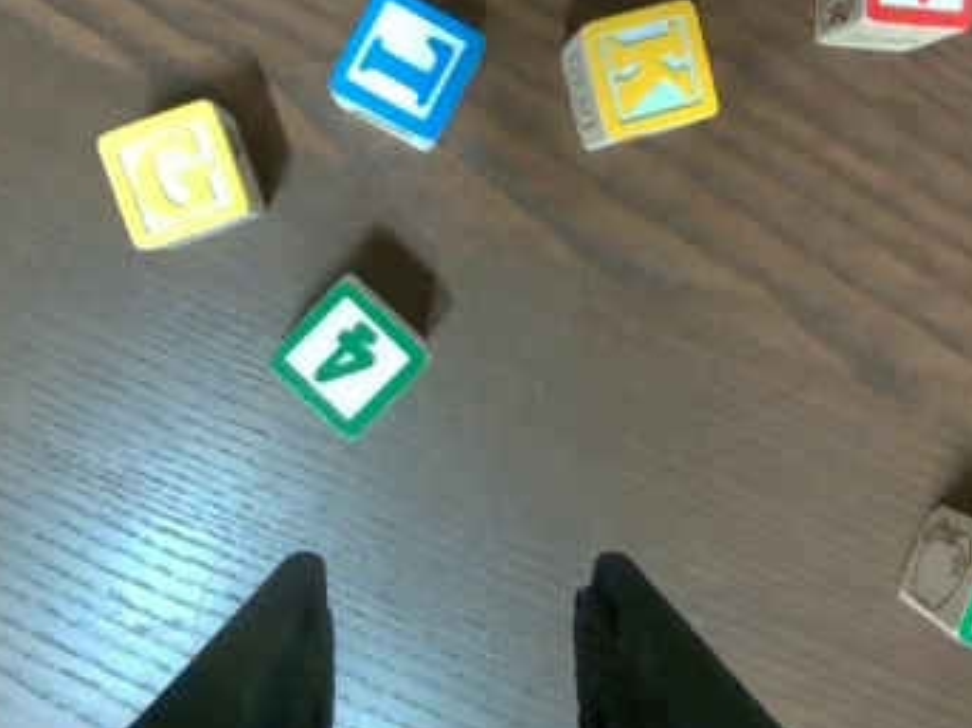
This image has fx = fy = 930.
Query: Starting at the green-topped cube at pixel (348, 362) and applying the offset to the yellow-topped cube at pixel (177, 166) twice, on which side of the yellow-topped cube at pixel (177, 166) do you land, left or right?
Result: Left.
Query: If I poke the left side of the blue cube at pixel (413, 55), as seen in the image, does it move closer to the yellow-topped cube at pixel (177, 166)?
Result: No.
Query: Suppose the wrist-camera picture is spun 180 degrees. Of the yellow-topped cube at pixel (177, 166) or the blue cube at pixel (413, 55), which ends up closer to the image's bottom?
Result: The blue cube.
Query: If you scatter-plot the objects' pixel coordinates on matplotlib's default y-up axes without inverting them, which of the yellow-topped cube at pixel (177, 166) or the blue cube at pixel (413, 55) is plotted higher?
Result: The yellow-topped cube.
